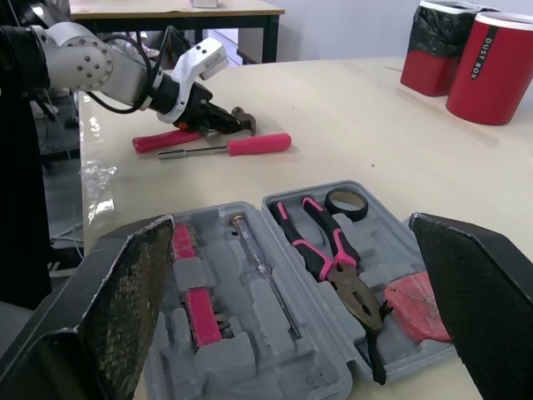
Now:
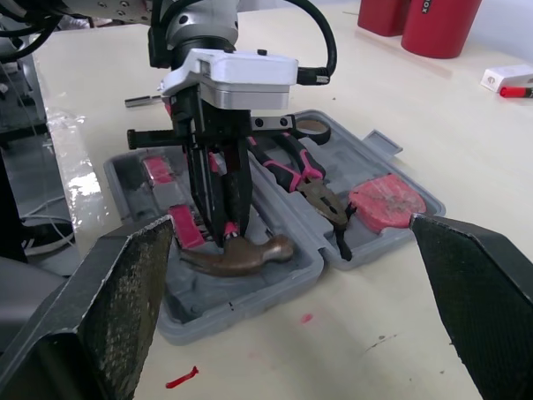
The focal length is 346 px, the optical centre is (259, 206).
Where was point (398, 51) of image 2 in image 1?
[442, 114]
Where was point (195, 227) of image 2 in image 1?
[213, 316]
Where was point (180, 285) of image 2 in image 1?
[189, 389]
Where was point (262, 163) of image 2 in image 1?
[291, 242]
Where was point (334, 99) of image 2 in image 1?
[373, 166]
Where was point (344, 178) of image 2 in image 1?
[380, 268]
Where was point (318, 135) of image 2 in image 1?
[353, 212]
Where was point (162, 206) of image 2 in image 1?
[182, 287]
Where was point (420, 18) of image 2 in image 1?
[468, 83]
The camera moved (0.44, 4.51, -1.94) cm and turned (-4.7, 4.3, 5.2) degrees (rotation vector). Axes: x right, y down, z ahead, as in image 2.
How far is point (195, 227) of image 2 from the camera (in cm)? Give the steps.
Match in image 1: (213, 316)
Lens distortion: small
Corrected for the turn = (213, 316) rotated by (4.7, -4.3, -5.2) degrees = (196, 291)
Shift in y = 291 - 227 = 64 px
Pixels from centre = 291 - 206 = 85 px
Depth = (focal length * move down - pixels from centre * move ahead) / shift = (346 * 4.51 - 85 * (-1.94)) / 64 = (1560.46 - (-164.9)) / 64 = 1725.36 / 64 = 27.0 cm
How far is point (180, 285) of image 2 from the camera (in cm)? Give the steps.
Match in image 1: (189, 389)
Lens distortion: small
Corrected for the turn = (189, 389) rotated by (4.7, -4.3, -5.2) degrees = (180, 363)
Shift in y = 363 - 285 = 78 px
Pixels from centre = 363 - 206 = 157 px
Depth = (focal length * move down - pixels from centre * move ahead) / shift = (346 * 4.51 - 157 * (-1.94)) / 78 = (1560.46 - (-304.58)) / 78 = 1865.04 / 78 = 23.9 cm
